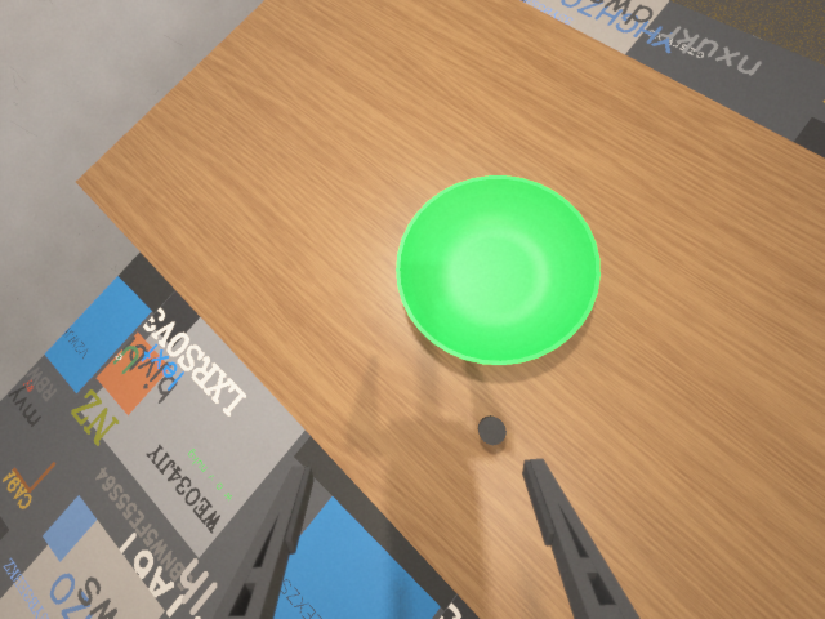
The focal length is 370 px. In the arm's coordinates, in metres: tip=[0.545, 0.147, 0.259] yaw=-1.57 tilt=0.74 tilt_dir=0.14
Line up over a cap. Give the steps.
Cap: at (491, 430)
Spot straight below the gripper: (445, 425)
Error right in the picture ≈ 0.033 m
Error up in the picture ≈ -0.002 m
Picture right, in the arm's axes = (cos(yaw), sin(yaw)) = (cos(-1.57), sin(-1.57)) = (0.001, -1.000)
Picture up, in the arm's axes = (-sin(yaw), cos(yaw)) = (1.000, 0.001)
Move = error right × picture right + error up × picture up = 0.033 × (0.001, -1.000) + (-0.002) × (1.000, 0.001) = (-0.002, -0.033) m
New position = tip + move = (0.545, 0.147) + (-0.002, -0.033) = (0.543, 0.114) m
Length of the move = √((-0.002)² + (-0.033)²) = 0.033 m
Lined up already (within 0.02 m)? 0.033 ≥ 0.02, so no
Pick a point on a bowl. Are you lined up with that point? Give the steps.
Bowl: at (498, 270)
Spot straight below the gripper: (445, 425)
Error right in the picture ≈ 0.049 m
Error up in the picture ≈ 0.118 m
Picture right, in the arm's axes = (cos(yaw), sin(yaw)) = (cos(-1.57), sin(-1.57)) = (0.001, -1.000)
Picture up, in the arm's axes = (-sin(yaw), cos(yaw)) = (1.000, 0.001)
Move = error right × picture right + error up × picture up = 0.049 × (0.001, -1.000) + 0.118 × (1.000, 0.001) = (0.118, -0.049) m
New position = tip + move = (0.545, 0.147) + (0.118, -0.049) = (0.663, 0.098) m
Length of the move = √(0.118² + (-0.049)²) = 0.128 m
Lined up (within 0.02 m)? 0.128 ≥ 0.02, so no
